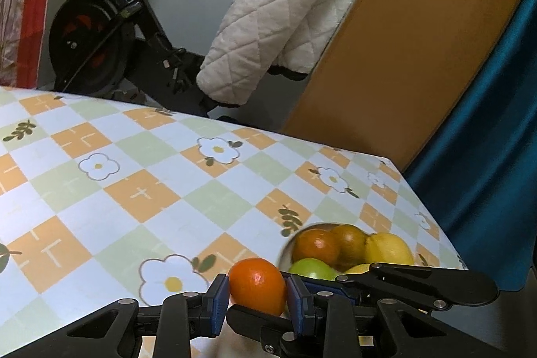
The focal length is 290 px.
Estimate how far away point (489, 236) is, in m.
0.484
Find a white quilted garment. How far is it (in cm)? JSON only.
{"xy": [292, 0], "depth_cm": 56.3}
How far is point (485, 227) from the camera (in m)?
0.499
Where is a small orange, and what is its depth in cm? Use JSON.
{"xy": [316, 243], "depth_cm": 25.6}
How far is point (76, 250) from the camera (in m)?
0.199
